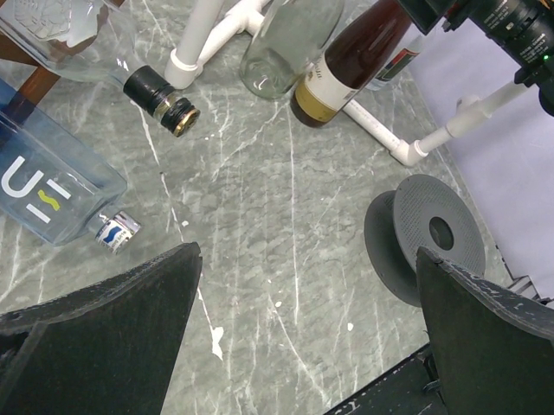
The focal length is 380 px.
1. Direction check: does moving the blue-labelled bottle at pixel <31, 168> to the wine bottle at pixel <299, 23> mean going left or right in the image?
right
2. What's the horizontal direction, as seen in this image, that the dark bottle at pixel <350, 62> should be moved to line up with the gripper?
left
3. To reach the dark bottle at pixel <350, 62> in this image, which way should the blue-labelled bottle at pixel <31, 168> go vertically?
up
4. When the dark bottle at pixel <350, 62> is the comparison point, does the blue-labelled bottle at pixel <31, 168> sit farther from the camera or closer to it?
closer
